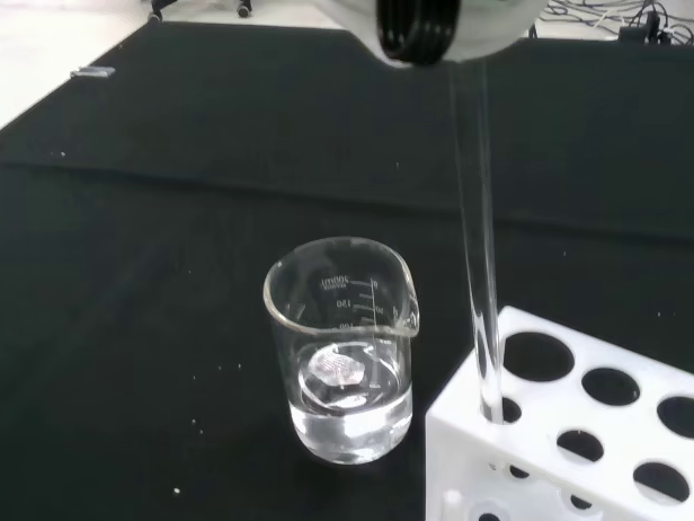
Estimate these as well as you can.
[request] How long would a straight line from the white test tube rack at 598,444 to the spot at pixel 432,435 be? Tell me briefly.
[reply] ~2.4 in
[request] The spot at pixel 332,224 to the spot at pixel 249,177, how far? Tell me briefly.
[reply] Approximately 4.0 in.
[request] I'm checking: the spot at pixel 347,210 further than 9 in from the camera? Answer yes or no.
[reply] Yes
